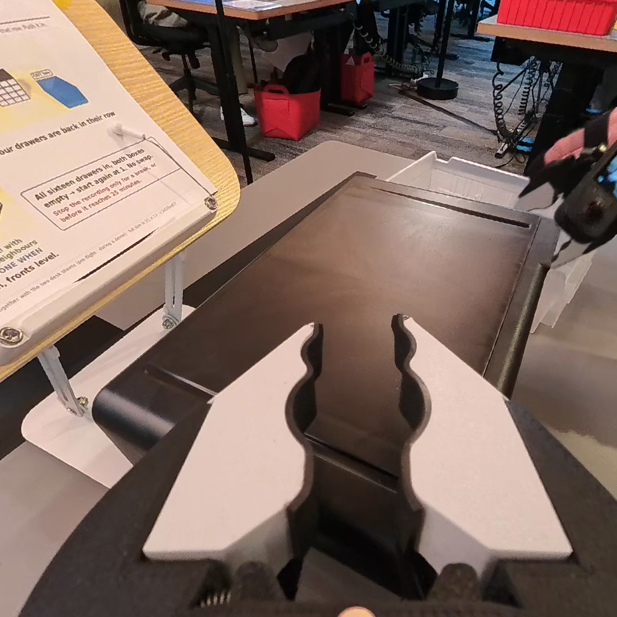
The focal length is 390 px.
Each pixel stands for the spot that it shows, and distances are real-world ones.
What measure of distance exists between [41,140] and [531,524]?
1.292 feet

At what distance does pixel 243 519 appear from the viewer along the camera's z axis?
6.4 centimetres

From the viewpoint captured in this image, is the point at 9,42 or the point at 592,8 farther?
the point at 592,8

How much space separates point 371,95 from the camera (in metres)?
3.690

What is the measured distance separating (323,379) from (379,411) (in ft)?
0.095

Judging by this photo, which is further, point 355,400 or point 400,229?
point 400,229

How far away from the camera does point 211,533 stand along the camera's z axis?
0.063 m

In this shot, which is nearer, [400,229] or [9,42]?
[400,229]

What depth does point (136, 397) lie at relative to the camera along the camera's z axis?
171 millimetres

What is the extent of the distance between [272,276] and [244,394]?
13.8cm

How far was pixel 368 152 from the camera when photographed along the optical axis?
0.939 metres

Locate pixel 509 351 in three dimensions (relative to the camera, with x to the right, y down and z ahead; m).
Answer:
(0.096, 0.021, 0.174)

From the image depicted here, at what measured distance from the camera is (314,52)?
3.147m

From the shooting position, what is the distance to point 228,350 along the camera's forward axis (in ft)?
0.614

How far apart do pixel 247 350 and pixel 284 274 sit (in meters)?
0.061

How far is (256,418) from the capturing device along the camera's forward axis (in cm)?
8.8

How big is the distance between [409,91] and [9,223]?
4.144 metres

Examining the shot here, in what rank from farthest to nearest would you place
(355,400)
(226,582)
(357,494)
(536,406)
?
(536,406) > (355,400) > (357,494) > (226,582)

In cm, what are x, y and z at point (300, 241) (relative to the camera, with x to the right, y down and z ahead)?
(-0.4, -4.0, 25.7)

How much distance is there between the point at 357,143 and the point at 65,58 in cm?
273.0

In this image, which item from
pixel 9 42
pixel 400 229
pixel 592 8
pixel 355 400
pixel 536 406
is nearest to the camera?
pixel 355 400

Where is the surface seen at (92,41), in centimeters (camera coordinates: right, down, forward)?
(-17.9, -22.1, 39.7)

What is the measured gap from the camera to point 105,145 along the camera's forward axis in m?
0.365
